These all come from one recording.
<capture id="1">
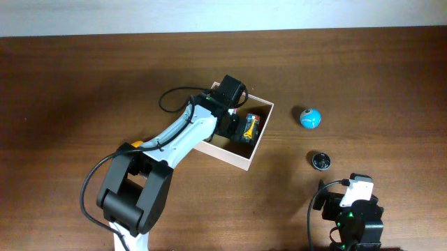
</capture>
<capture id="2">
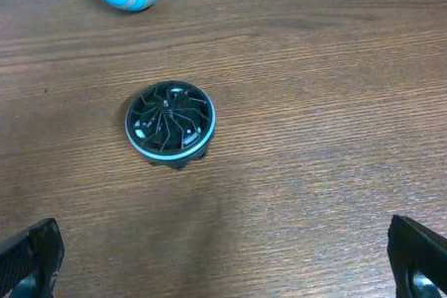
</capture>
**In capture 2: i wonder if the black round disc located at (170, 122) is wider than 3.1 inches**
no

